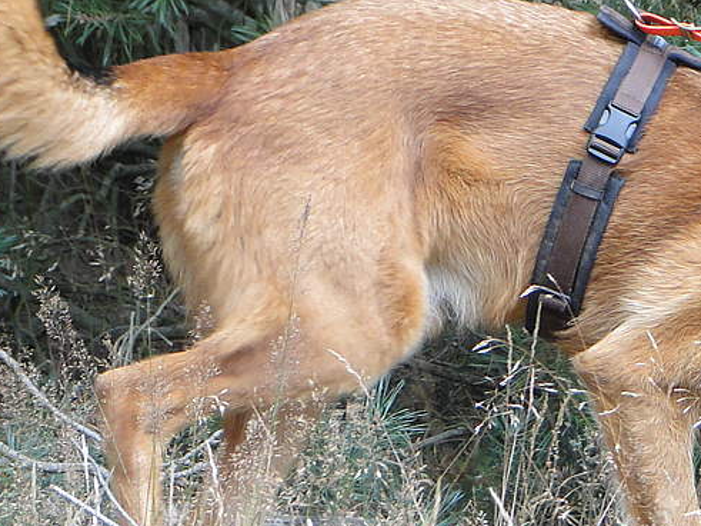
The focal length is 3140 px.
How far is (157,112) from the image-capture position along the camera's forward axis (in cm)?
822

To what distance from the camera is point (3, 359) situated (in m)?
8.29

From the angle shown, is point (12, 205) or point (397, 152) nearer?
point (397, 152)

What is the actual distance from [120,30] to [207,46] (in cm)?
152

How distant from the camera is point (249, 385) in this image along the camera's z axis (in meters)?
7.98

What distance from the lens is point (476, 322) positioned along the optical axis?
877cm

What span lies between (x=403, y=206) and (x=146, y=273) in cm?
69

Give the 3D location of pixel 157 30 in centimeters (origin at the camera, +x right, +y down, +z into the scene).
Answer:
(-69, -83, 1137)

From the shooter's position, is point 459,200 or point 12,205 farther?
point 12,205

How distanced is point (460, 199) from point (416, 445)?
2106 millimetres

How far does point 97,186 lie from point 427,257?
148 inches

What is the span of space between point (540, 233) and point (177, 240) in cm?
98

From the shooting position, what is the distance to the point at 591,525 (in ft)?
29.1

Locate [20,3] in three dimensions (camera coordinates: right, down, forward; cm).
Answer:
(-80, -63, 772)

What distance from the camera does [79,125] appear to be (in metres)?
7.93

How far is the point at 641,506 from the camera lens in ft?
27.0

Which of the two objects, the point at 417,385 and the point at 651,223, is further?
the point at 417,385

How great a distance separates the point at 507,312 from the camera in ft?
28.4

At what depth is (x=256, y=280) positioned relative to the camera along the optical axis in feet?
26.5

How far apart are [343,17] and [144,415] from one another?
135 cm

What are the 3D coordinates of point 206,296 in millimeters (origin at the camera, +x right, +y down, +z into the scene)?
(-384, 90, 8402)
